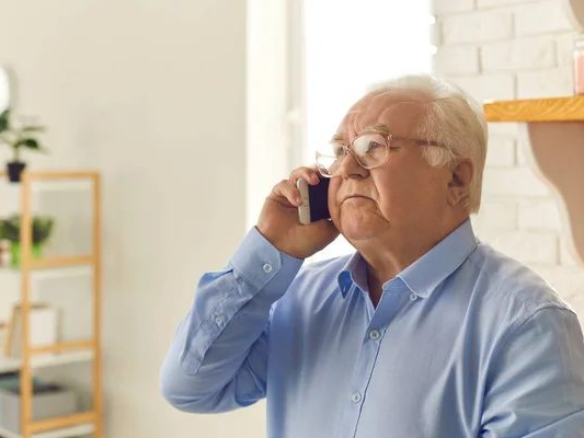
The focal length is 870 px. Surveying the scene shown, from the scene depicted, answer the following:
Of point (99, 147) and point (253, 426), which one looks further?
point (99, 147)

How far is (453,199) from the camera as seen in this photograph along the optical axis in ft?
4.56

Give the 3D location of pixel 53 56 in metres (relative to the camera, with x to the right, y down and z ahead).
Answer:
(-0.97, -0.66, 3.54)

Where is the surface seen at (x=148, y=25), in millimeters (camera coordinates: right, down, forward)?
(-499, -672, 3019)

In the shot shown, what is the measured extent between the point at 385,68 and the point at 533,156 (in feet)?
2.63

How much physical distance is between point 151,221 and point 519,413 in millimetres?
2095

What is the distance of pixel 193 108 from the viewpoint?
2.86m

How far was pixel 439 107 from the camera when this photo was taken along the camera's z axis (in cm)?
135

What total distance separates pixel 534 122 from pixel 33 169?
2.53 meters

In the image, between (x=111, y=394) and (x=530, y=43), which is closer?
(x=530, y=43)

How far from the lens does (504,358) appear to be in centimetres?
121

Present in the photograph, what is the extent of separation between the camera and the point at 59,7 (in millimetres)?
3462

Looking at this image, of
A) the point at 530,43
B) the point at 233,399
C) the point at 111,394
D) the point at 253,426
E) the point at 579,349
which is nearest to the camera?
the point at 579,349

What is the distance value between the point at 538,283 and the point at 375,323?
0.26m

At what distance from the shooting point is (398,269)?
141cm

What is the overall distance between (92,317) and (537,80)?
6.94 feet

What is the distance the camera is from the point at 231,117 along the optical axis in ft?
8.96

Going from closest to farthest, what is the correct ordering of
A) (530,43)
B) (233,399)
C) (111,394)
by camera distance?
(233,399), (530,43), (111,394)

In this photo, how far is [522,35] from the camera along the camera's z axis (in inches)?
76.9

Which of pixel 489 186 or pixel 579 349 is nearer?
pixel 579 349

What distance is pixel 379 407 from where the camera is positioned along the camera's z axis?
130 cm

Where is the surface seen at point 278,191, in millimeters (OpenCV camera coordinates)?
(-23, -49, 1532)

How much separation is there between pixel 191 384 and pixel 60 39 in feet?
7.68
